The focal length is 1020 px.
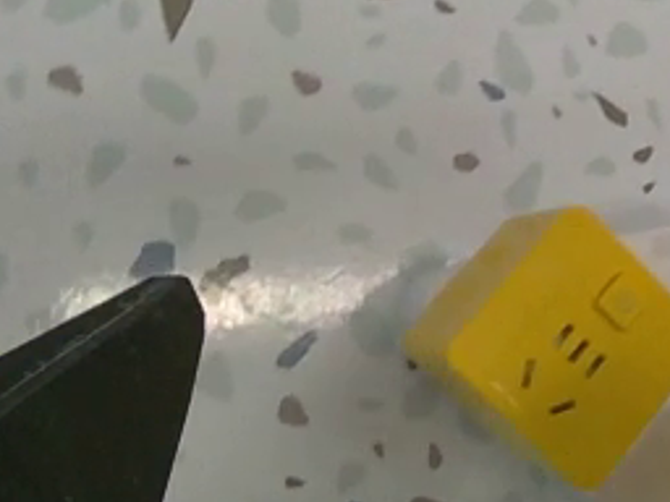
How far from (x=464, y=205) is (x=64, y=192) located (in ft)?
0.444

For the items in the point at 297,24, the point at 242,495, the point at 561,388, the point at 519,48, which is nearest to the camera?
the point at 561,388

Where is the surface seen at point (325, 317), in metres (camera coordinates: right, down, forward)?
(-0.002, 0.022, 0.356)

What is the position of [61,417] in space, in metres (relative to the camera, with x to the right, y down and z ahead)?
(-0.027, 0.017, 0.116)

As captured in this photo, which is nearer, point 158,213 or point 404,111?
point 158,213

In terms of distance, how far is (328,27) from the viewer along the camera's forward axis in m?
0.374

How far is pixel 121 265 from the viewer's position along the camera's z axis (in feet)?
1.120

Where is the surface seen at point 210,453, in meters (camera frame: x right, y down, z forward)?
(-0.036, 0.062, 0.339)

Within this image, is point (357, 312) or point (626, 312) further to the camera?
point (357, 312)

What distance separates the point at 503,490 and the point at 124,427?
254 mm

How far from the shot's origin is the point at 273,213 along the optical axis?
35.7cm

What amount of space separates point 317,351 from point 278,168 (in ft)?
0.208

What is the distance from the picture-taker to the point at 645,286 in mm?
283

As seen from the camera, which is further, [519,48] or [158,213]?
[519,48]

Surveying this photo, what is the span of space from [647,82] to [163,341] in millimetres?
320

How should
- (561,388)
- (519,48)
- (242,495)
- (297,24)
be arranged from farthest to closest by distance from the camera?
(519,48) > (297,24) > (242,495) > (561,388)

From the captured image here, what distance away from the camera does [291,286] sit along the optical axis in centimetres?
35.5

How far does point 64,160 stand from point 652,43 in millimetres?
237

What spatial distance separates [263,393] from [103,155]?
92 mm

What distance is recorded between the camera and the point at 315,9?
0.374 meters

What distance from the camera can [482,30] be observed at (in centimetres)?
39.3

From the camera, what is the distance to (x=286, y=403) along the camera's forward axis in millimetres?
348

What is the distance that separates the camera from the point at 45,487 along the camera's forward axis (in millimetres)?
113
